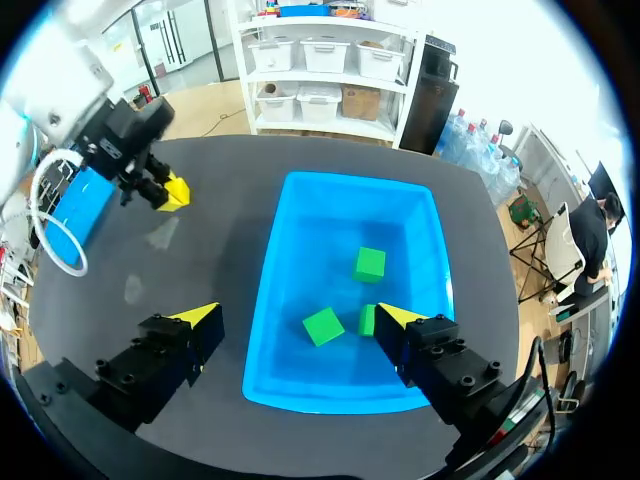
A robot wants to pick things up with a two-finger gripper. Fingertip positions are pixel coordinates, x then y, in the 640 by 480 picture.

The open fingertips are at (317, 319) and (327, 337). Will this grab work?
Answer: No

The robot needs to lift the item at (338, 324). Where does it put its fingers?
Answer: [[299, 339], [343, 316]]

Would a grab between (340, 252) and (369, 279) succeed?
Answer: No

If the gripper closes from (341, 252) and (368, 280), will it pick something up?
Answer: No

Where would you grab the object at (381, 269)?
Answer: [[344, 264], [387, 273]]

